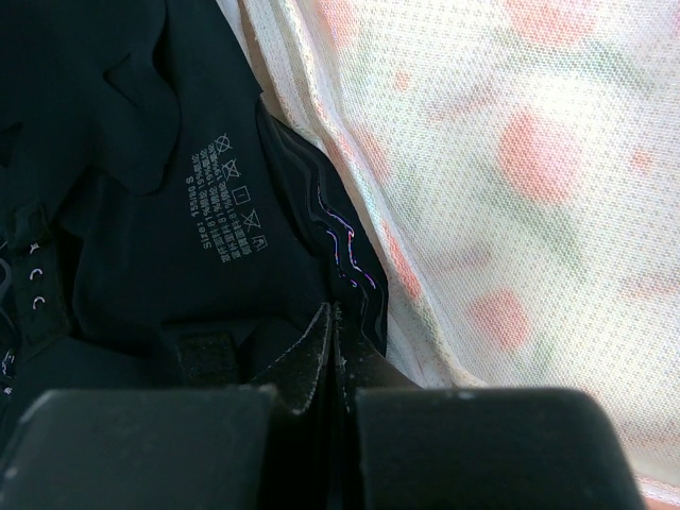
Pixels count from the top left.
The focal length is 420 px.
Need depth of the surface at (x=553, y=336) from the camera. 12.8cm
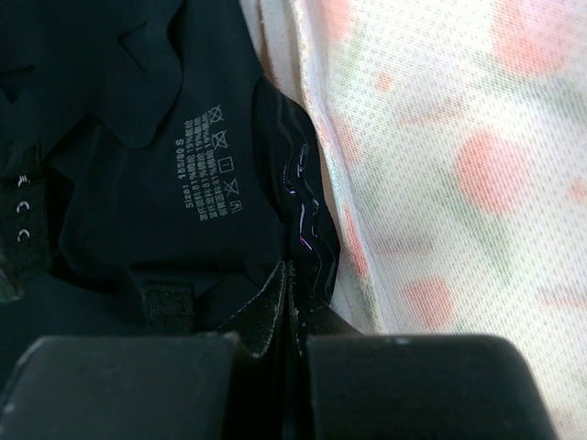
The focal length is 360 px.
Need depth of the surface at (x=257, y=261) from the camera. 13.9cm
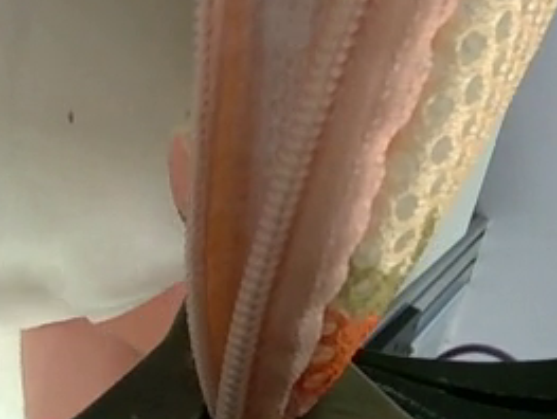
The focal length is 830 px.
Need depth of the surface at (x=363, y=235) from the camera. 8.0cm
